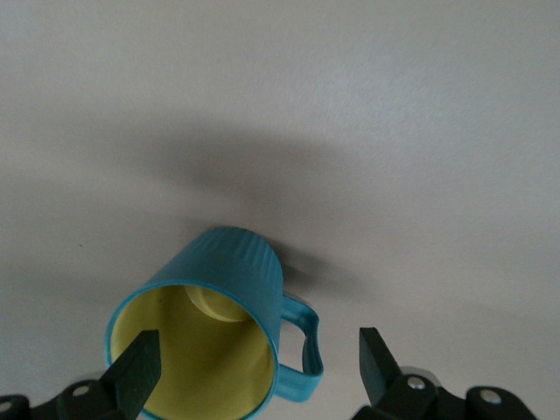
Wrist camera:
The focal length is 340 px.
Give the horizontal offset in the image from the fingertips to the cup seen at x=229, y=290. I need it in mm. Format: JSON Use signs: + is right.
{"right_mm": -13}
